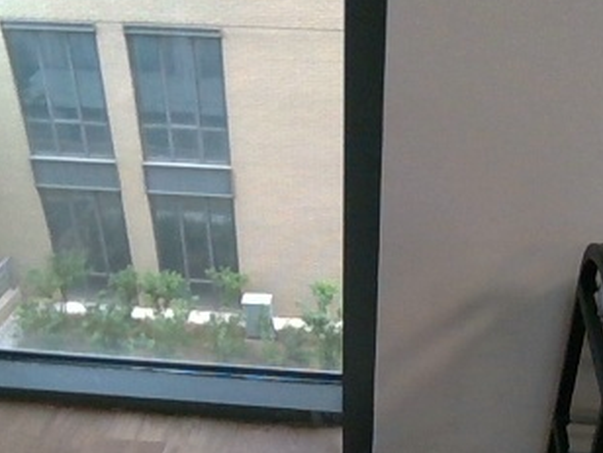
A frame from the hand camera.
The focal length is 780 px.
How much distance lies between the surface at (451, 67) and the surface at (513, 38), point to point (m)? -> about 0.053 metres
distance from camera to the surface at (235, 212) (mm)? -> about 1161 millimetres
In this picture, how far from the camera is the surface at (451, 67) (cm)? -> about 63.1 centimetres
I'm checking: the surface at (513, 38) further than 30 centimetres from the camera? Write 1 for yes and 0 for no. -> 1
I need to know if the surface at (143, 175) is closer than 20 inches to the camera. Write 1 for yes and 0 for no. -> 0
